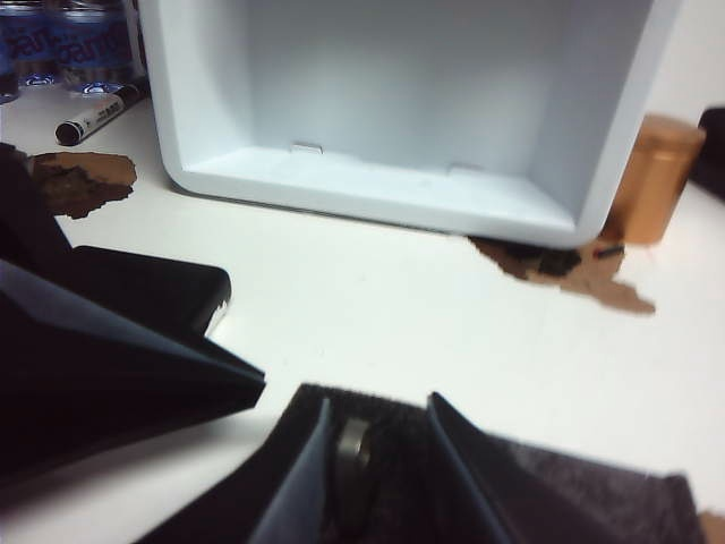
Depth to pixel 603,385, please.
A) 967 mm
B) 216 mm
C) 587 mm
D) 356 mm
B
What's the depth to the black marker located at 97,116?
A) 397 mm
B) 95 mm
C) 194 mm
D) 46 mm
A
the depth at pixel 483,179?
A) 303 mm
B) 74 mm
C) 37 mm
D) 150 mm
A
